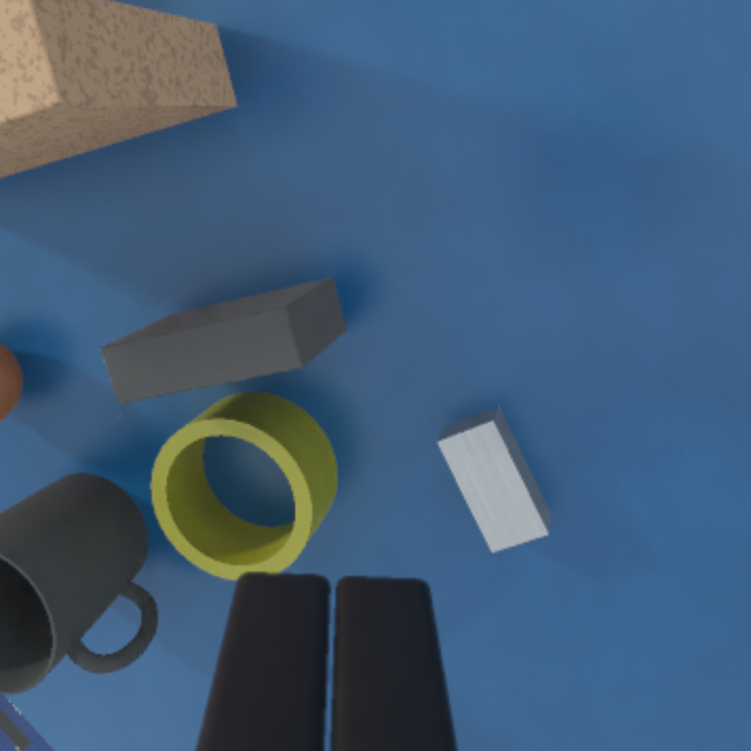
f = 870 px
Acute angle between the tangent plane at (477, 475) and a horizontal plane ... 0 deg
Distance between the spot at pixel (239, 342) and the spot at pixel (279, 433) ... 7.0 centimeters
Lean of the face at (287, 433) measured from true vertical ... 1 deg
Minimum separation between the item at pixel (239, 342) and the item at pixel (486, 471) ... 7.5 centimeters
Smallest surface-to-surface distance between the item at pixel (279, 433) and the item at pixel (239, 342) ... 2.3 centimeters
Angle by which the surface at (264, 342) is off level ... 0 deg
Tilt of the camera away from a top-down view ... 22 deg
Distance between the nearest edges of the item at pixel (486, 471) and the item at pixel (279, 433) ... 6.7 centimeters
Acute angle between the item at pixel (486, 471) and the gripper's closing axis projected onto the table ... 60 deg
